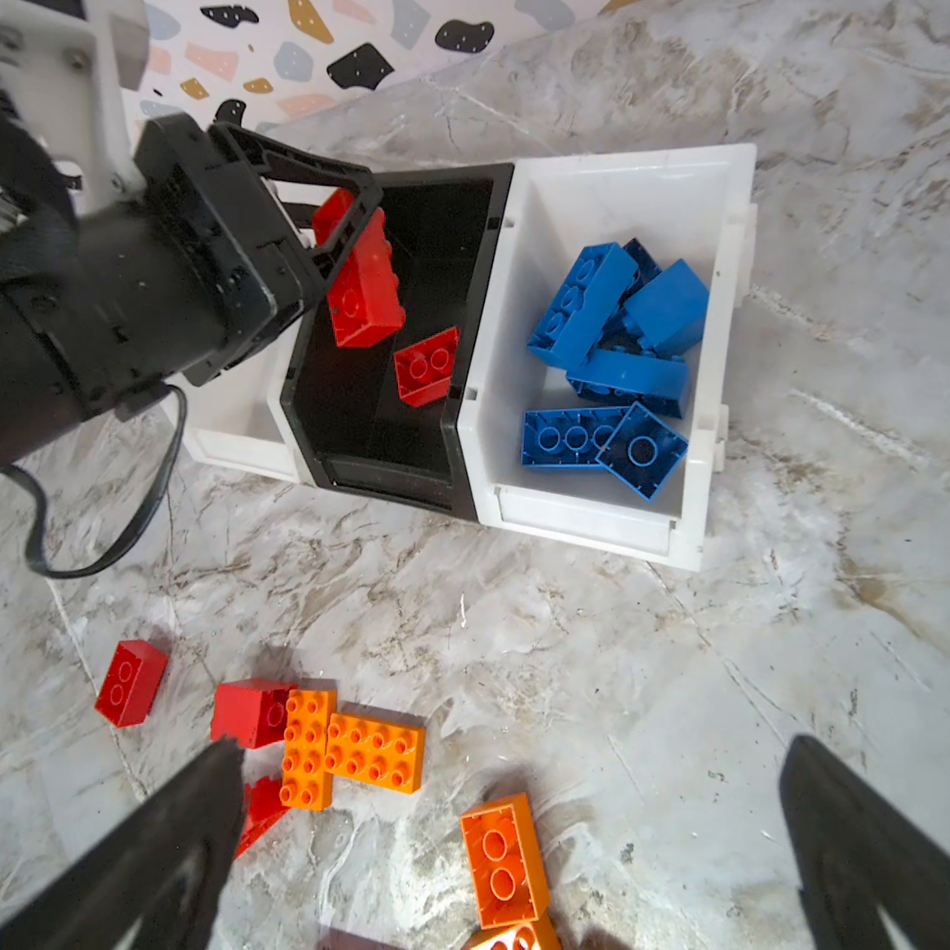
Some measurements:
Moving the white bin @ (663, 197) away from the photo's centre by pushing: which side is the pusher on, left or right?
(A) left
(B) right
(A)
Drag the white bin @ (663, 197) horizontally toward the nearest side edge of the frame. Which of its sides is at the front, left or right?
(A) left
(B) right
(B)
